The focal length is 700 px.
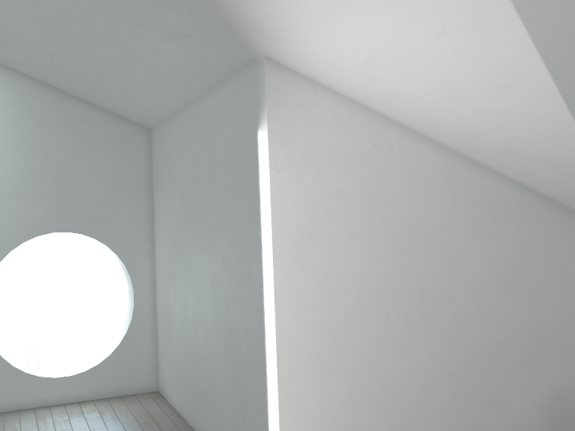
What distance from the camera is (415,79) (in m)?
3.53

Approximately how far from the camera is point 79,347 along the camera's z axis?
9.63 meters

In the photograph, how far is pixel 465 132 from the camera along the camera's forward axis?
4.03 meters

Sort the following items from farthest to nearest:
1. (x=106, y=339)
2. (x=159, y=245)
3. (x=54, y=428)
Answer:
(x=106, y=339)
(x=159, y=245)
(x=54, y=428)

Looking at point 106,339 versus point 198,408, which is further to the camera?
point 106,339

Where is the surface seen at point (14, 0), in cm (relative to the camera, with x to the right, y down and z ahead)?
(-179, -141, 453)

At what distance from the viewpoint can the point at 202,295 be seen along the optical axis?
539cm

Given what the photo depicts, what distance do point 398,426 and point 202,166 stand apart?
2.32m

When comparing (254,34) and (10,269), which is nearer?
(254,34)

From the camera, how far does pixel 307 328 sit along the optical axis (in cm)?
403

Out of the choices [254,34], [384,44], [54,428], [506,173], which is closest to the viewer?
[384,44]

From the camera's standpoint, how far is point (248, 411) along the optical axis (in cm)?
445

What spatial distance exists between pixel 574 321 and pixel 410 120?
1865 mm

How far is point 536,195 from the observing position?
183 inches

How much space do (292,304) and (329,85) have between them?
1.28 m

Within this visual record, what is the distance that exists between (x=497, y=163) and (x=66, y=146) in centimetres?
420

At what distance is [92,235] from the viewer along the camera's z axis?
269 inches

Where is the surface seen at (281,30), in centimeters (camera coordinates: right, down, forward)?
(-3, -94, 351)

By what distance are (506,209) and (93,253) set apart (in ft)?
24.8

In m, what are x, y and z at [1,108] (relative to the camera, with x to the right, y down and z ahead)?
(-2.69, -1.01, 6.53)

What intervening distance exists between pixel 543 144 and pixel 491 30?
3.98ft

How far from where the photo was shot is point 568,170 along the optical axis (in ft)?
13.3

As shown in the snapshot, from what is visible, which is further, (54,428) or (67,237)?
(67,237)
